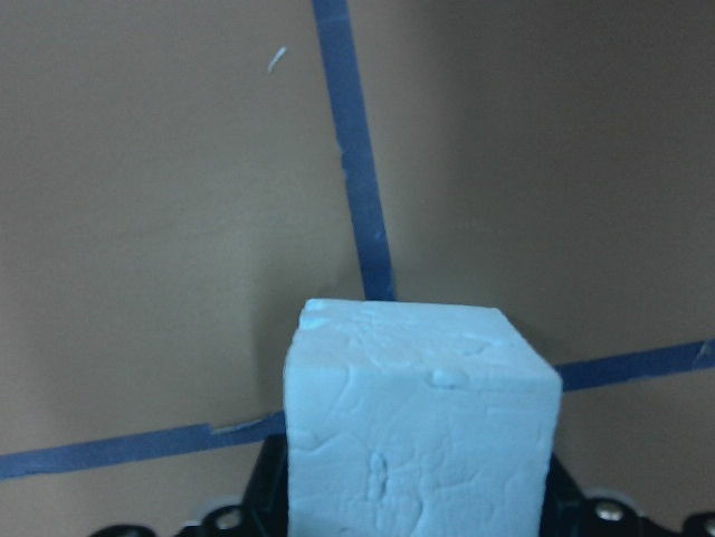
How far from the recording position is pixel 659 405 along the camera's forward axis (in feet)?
0.571

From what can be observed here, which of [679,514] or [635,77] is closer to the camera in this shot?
[635,77]

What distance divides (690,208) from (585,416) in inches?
2.95

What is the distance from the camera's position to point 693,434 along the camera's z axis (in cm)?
17.6

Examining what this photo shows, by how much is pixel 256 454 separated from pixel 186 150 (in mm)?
103

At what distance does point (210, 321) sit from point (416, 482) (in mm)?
88

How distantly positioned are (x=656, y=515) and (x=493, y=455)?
11.5 cm

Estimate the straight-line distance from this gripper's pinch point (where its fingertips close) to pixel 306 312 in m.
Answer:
0.054

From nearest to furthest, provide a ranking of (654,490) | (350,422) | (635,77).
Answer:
(350,422) → (635,77) → (654,490)

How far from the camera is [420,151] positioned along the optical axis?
158mm

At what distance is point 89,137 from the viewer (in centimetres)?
15.7

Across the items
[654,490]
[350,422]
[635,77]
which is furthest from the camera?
[654,490]

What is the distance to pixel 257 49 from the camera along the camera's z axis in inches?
5.98

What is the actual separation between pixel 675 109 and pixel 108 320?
7.41 inches

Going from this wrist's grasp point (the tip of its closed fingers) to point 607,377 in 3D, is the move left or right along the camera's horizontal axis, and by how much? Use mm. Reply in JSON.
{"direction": "right", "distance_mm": 69}

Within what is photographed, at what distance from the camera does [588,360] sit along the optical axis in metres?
0.171

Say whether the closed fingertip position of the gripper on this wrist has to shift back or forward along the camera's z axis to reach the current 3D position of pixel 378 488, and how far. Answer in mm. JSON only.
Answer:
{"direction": "back", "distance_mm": 48}

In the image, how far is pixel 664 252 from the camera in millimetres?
163

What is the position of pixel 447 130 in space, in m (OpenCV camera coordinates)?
(0.026, -0.042, 0.156)

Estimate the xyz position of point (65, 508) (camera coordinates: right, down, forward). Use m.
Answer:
(-0.105, 0.084, 0.183)

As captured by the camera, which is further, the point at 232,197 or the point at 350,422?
the point at 232,197

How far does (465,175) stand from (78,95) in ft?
0.390

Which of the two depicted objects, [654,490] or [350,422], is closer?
[350,422]

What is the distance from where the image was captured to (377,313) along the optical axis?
149 millimetres

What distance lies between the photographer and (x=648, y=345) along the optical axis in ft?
0.557

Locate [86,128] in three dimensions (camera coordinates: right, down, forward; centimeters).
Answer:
(-8.3, -4.3, 15.7)

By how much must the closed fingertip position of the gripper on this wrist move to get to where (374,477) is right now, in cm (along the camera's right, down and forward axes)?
(-0.9, -1.3, -4.8)
